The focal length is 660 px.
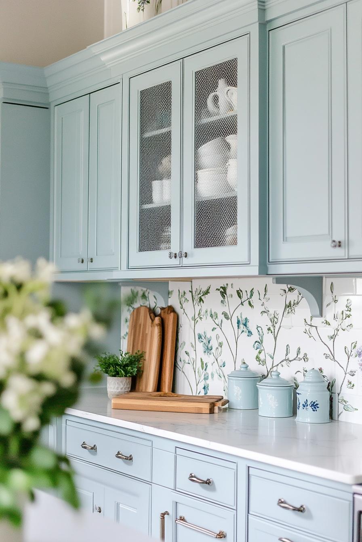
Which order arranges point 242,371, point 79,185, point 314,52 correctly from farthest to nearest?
point 79,185 → point 242,371 → point 314,52

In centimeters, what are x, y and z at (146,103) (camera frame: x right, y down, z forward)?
(-15, -71, 281)

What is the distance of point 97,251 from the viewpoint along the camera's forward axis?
3.17 meters

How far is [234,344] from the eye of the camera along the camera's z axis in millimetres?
2887

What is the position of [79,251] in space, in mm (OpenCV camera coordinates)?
(-503, -99, 3289)

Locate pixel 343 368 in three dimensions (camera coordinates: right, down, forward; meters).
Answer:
(0.59, 0.35, 2.40)

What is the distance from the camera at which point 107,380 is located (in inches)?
122

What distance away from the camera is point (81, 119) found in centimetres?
329

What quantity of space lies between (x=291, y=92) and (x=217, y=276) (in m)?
0.70

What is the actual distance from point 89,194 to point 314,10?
146 centimetres

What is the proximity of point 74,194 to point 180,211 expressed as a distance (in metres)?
0.90

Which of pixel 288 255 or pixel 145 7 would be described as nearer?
pixel 288 255

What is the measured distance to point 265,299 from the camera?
274cm

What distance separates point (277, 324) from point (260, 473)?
2.82 ft

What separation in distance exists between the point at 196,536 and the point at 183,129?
1.49m

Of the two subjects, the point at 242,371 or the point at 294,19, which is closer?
the point at 294,19

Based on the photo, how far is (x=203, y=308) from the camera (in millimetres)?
3061

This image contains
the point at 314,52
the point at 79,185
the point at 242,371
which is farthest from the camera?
the point at 79,185

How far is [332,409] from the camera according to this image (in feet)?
7.99

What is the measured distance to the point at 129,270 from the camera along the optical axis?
9.46 feet

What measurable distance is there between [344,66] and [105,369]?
1738 mm

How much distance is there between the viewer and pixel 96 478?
264 cm

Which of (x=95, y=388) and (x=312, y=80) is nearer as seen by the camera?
(x=312, y=80)
